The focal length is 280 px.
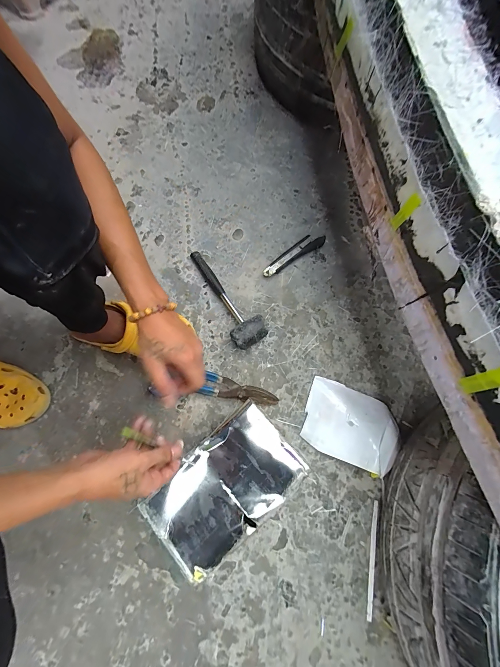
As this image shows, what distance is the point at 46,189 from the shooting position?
0.668ft

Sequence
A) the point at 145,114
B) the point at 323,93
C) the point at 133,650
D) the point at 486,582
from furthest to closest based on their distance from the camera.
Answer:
the point at 145,114 > the point at 323,93 > the point at 133,650 > the point at 486,582

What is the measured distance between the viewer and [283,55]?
26.65 inches

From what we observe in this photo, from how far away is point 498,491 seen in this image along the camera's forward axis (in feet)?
0.992

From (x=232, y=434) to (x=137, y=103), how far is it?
903 mm

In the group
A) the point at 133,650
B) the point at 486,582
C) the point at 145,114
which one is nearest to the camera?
the point at 486,582

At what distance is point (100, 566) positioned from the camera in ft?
1.594

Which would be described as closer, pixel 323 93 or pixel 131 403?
pixel 131 403

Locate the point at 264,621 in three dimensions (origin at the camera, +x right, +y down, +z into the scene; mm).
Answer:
(25, 494, 472)

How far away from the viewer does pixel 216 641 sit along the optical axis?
460mm

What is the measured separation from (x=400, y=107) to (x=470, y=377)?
0.379 meters

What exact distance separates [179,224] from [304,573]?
76.3 cm

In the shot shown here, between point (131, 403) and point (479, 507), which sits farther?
point (131, 403)

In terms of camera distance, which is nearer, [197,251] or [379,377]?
[379,377]

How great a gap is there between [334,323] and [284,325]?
0.371 ft

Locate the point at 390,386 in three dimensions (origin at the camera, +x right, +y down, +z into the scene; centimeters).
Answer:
(29.5, 11.3, 59.0)

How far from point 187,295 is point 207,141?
0.445m

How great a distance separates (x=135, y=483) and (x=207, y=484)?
0.141 metres

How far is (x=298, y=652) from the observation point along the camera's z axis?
462 mm

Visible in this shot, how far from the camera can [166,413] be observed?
1.840ft

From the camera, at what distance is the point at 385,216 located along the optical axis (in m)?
0.423

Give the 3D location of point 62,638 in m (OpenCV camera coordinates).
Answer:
(-0.314, 0.511, 0.457)

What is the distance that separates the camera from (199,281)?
637 millimetres
